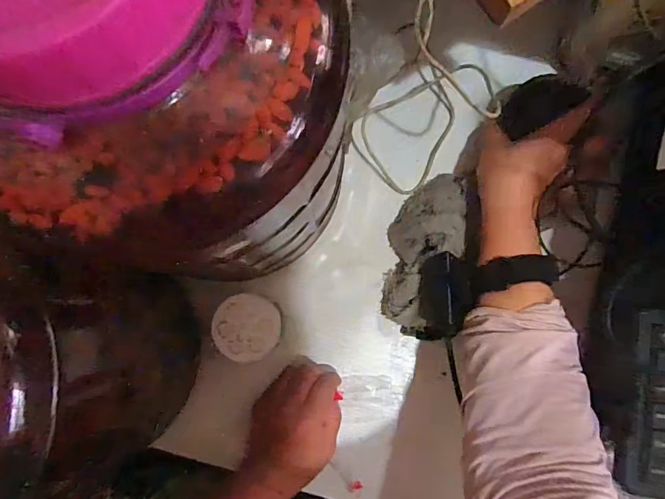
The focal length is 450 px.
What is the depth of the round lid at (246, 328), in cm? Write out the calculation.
Endpoints: (210, 328), (281, 328)
Actual size ≈ 6.7 cm
Size in pixels = 281 - 210 = 71 px
Distance = focal length · actual size / size in pixels = 450 · 6.7 / 71 = 42.5 cm
